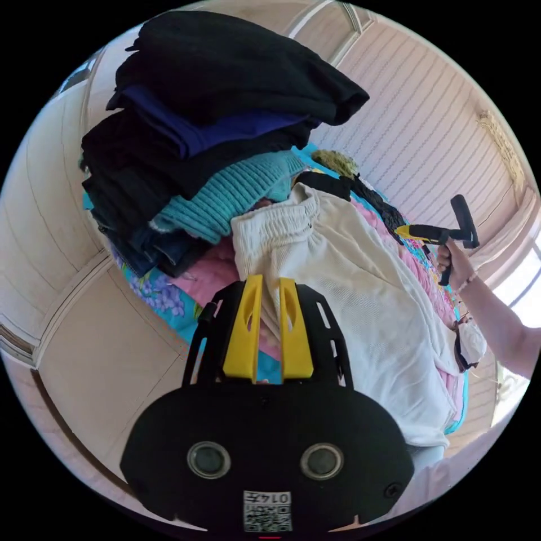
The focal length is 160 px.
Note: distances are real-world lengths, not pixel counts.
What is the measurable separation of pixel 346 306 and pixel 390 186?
2.117m

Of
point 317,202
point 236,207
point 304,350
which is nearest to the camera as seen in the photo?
point 304,350

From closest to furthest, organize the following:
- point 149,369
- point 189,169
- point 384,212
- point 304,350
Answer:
1. point 304,350
2. point 189,169
3. point 149,369
4. point 384,212

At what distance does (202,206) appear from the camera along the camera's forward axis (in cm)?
15.2

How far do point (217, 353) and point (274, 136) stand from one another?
27.0 cm

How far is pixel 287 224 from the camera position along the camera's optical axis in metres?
0.234

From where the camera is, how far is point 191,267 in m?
0.234

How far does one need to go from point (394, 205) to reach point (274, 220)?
220.9cm

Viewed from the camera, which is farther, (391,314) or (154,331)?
(154,331)

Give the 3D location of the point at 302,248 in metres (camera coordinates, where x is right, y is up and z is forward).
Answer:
(0.054, 0.049, 0.270)

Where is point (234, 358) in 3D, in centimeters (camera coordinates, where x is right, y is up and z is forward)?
(-1.7, -3.7, 6.5)

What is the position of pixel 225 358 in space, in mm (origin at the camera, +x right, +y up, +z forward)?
(-21, -37, 65)

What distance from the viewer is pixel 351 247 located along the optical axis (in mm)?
327

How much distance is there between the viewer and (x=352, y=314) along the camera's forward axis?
0.860 ft

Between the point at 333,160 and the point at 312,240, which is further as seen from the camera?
the point at 333,160

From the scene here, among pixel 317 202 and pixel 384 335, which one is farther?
pixel 317 202

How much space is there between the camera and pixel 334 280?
0.282m

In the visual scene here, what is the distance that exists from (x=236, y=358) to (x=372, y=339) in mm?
301

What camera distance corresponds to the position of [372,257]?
334 mm

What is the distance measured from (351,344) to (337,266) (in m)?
0.152

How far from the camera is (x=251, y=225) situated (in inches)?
7.49

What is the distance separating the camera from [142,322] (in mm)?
628

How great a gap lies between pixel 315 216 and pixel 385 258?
203mm
